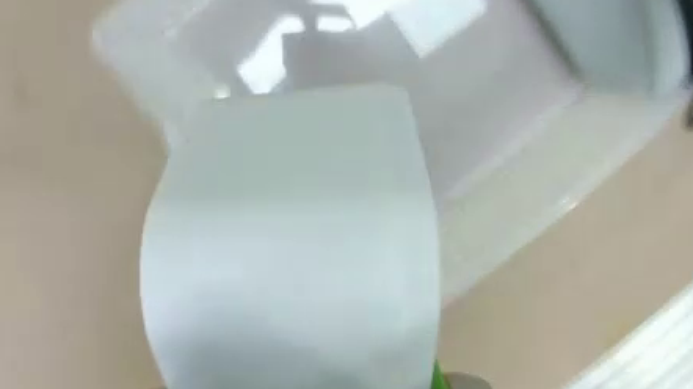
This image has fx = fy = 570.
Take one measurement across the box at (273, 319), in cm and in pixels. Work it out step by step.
True size ~ 4.5 cm
Opposite edges: (147, 332), (440, 304)
Apparent size = sqrt((440 - 147)**2 + (332 - 304)**2) = 294 px
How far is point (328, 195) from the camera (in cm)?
8.3
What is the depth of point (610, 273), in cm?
34.7
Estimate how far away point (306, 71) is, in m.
0.325
